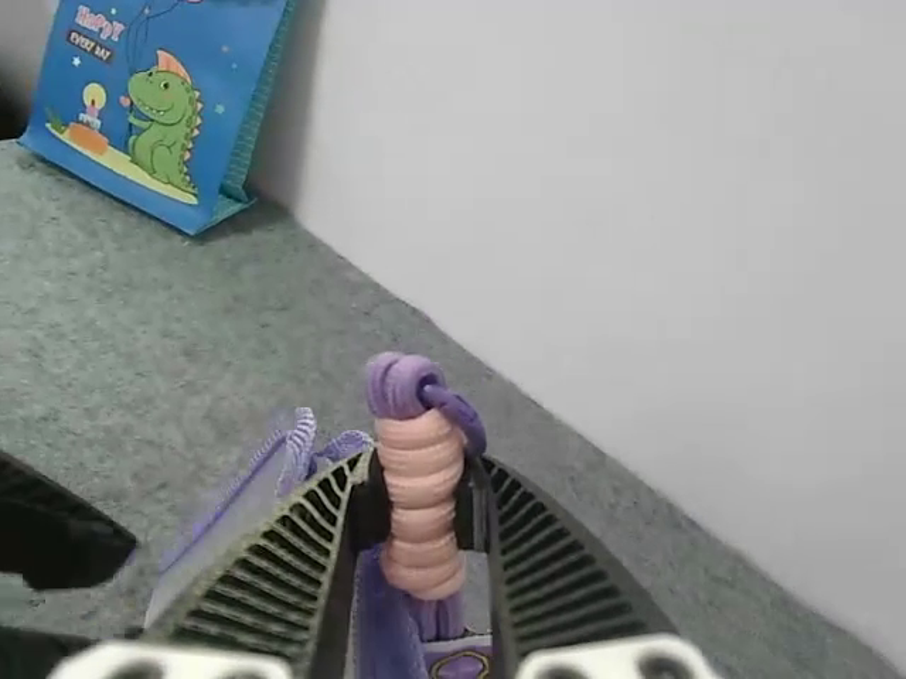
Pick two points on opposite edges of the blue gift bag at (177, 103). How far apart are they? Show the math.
Real span: about 19.5 cm
Edges: (40, 73), (260, 121)
Span in pixels = sqrt((260 - 40)^2 + (121 - 73)^2) = 225 px
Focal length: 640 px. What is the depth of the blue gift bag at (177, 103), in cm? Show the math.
Depth = focal length * real span / span in pixels = 640 * 19.5 / 225 = 55.5 cm
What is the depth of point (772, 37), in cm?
36.7
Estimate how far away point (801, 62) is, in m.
0.362
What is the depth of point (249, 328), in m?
0.482
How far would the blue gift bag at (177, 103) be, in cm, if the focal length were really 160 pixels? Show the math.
Depth = focal length * real span / span in pixels = 160 * 19.5 / 225 = 13.9 cm
